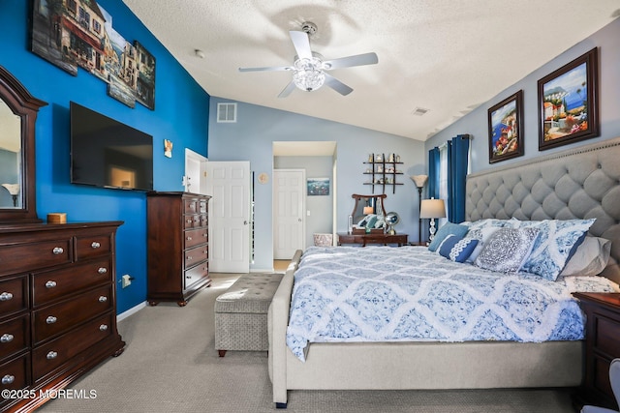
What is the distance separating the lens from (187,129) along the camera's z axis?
4488 millimetres

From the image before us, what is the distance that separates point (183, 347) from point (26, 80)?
7.66 feet

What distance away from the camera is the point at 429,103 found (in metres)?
3.78

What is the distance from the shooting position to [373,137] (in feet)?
17.2

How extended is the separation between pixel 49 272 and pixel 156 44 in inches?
125

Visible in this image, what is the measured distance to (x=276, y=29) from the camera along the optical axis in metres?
2.88

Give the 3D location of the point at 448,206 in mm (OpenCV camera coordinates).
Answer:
(2010, 0, 4117)

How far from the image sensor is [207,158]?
5.33 metres

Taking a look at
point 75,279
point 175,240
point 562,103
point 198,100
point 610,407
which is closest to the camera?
point 610,407

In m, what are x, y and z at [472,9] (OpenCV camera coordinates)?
(1.21, -1.47, 2.11)

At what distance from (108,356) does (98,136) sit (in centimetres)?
183

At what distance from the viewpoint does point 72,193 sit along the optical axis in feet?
7.88

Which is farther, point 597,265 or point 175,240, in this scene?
point 175,240

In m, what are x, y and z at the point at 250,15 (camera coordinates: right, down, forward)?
(-0.58, -1.85, 2.75)

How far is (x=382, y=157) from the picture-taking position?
5.20m

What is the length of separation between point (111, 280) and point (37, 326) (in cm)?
60

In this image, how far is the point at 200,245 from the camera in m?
3.99

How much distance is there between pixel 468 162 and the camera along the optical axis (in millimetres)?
3818

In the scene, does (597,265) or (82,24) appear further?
(82,24)

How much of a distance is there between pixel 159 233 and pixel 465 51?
380 cm

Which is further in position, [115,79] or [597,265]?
[115,79]

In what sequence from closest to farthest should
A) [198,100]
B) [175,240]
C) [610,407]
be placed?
[610,407] → [175,240] → [198,100]

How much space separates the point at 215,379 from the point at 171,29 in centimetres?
366
